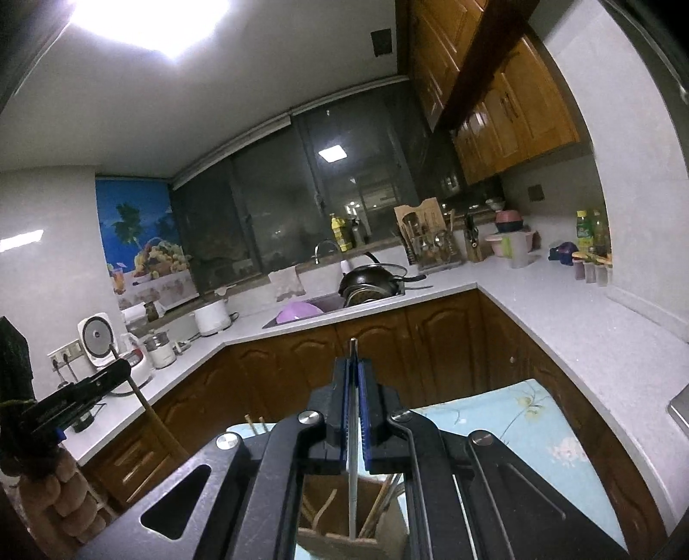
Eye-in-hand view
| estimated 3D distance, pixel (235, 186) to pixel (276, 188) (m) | 0.35 |
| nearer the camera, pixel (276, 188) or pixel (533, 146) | pixel (533, 146) |
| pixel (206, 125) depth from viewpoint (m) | 1.29 |
